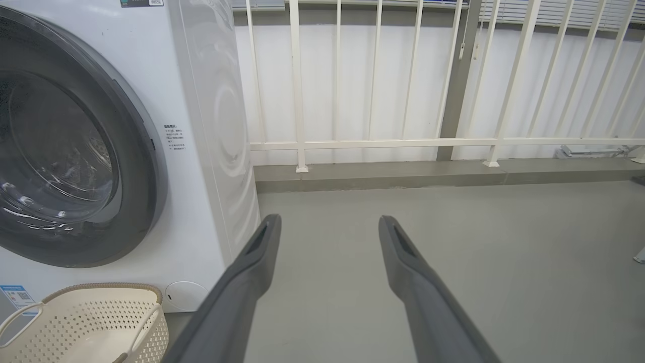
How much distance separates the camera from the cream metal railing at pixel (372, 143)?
Depth: 126.1 cm.

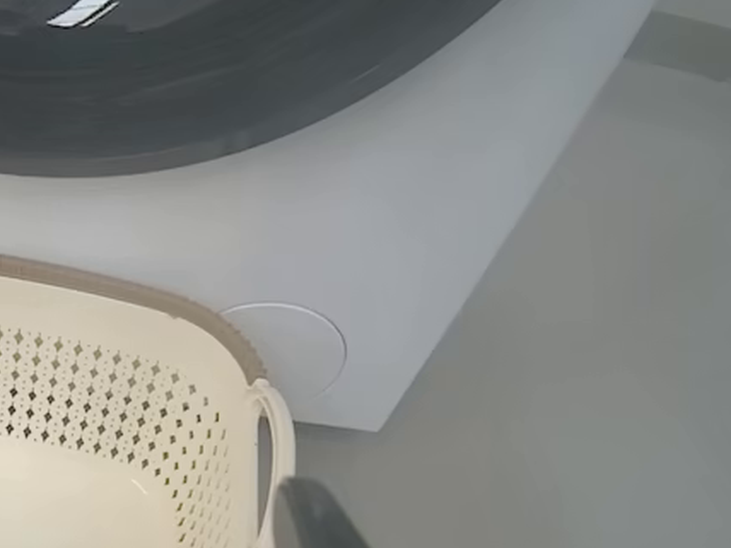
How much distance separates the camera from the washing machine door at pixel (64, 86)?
Depth: 33.5 cm.

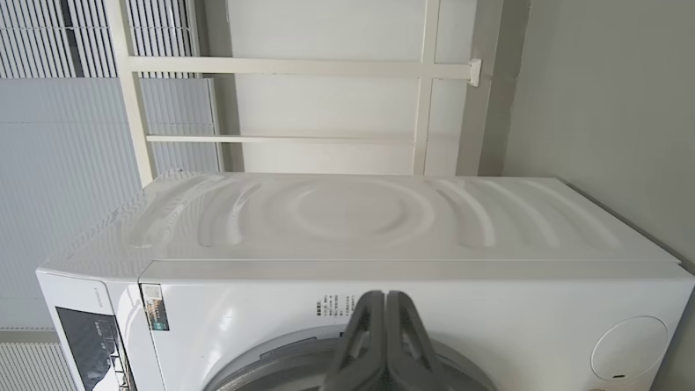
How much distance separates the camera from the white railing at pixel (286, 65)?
Depth: 107.4 cm.

